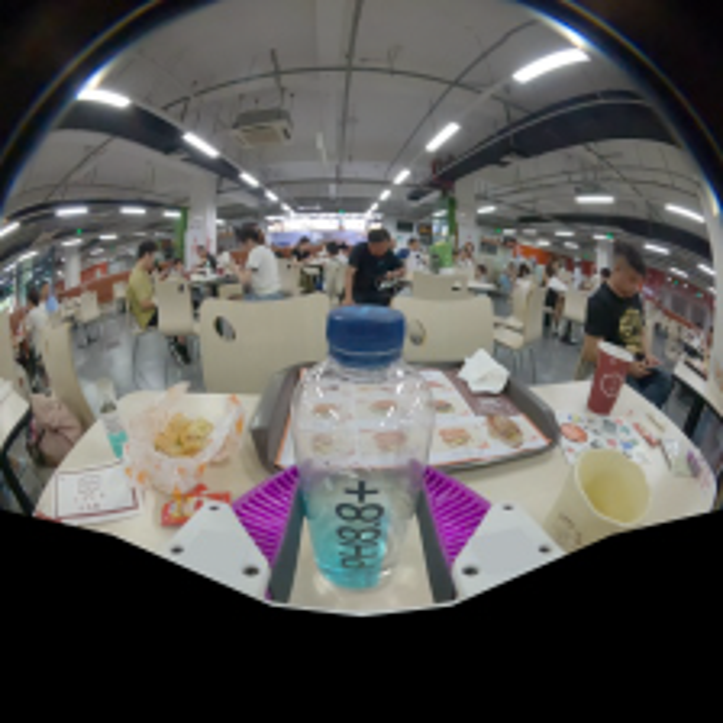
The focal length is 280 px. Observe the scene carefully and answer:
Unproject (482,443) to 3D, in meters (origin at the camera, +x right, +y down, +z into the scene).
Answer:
(0.154, 0.109, 0.332)

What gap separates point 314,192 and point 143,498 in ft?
25.898

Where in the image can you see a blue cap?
(366, 334)

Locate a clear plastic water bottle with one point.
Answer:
(359,469)

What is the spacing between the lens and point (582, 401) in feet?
1.411

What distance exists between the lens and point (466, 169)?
4531mm

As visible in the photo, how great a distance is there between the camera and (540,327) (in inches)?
72.34

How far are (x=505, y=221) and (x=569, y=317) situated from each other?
15.353ft

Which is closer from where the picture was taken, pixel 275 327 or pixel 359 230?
pixel 275 327

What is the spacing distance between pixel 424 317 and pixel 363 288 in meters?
1.908

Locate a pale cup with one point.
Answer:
[608,485]

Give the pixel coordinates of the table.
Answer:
(101, 537)

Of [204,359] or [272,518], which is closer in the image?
[272,518]

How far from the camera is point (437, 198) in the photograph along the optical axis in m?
6.591

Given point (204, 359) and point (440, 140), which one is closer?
point (204, 359)

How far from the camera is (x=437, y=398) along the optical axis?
438 millimetres

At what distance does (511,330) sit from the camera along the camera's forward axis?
6.677 feet

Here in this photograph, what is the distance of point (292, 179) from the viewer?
6.223 m

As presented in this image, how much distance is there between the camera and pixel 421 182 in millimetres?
6462

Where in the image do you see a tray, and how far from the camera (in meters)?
(456, 424), 0.374 meters

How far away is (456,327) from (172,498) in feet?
2.285

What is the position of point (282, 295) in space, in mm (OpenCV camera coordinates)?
(-783, -625, 2607)
